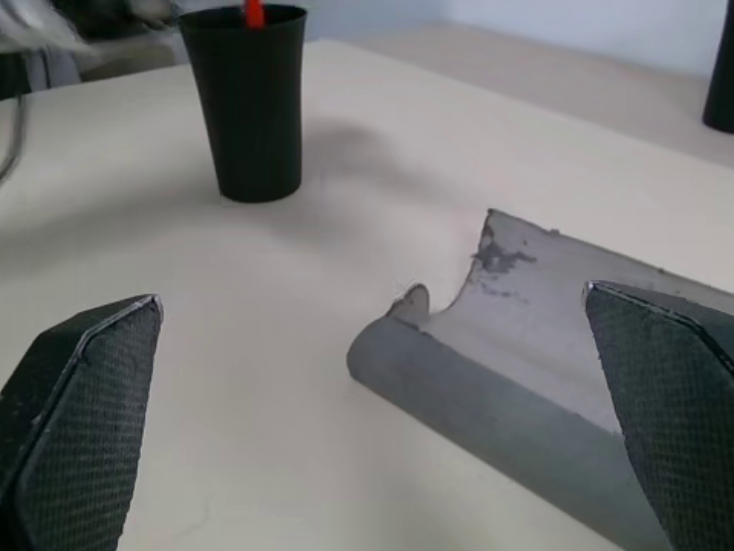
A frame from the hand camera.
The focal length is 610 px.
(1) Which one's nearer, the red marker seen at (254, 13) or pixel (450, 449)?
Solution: pixel (450, 449)
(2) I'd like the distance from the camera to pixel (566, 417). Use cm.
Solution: ~23.9 cm
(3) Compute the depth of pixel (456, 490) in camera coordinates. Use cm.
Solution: ~22.0 cm
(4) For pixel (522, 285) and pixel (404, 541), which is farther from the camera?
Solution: pixel (522, 285)
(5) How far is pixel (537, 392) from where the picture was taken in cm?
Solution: ~26.2 cm
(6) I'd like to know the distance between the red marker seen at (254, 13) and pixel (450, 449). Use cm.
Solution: ~28.5 cm
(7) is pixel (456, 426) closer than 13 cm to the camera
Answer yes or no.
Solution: no
